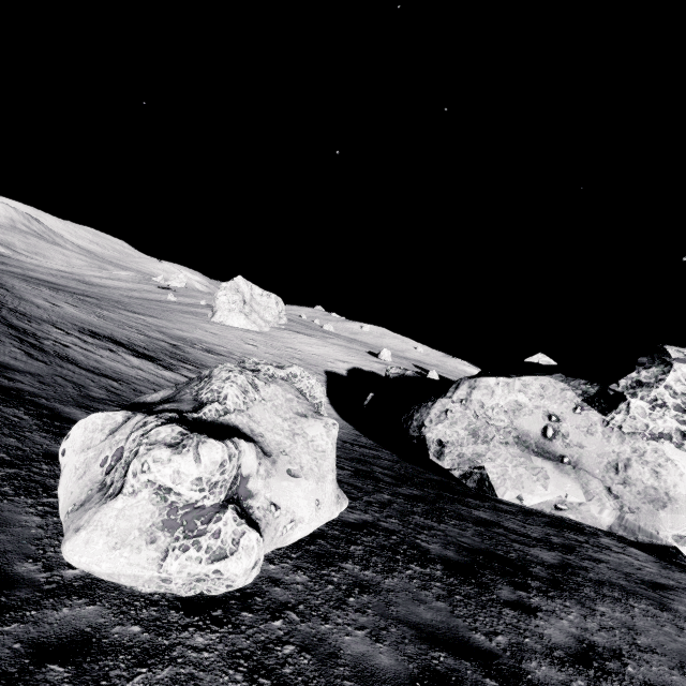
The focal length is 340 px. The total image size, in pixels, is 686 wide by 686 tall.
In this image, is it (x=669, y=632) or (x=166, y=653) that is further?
(x=669, y=632)

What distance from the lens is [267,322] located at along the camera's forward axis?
5575cm

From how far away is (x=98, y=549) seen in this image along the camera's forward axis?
136 inches

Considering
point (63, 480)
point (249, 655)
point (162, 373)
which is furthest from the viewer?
point (162, 373)

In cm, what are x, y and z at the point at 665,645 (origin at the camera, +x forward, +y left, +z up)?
(650, -610, -573)

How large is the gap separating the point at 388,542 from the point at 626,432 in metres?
9.57

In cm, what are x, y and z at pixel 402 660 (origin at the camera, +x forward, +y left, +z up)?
(409, -71, -379)

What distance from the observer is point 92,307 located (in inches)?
1203

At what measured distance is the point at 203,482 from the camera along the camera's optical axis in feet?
12.3

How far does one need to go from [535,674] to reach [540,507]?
8.55m

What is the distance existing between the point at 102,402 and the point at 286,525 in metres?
8.22

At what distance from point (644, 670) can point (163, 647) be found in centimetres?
735

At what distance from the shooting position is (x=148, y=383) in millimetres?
15430

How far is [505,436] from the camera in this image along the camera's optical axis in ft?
45.2

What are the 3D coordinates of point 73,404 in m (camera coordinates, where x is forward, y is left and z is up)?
(8.95, 7.03, -1.61)

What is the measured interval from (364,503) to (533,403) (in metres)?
8.54

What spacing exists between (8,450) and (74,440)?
177 cm

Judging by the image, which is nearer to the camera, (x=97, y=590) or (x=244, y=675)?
(x=244, y=675)

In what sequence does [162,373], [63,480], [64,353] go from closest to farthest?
[63,480] < [64,353] < [162,373]

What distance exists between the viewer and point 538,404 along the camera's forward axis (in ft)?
44.4

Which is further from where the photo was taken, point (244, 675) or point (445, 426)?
point (445, 426)

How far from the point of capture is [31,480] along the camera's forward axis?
509 centimetres

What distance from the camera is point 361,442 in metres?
18.9
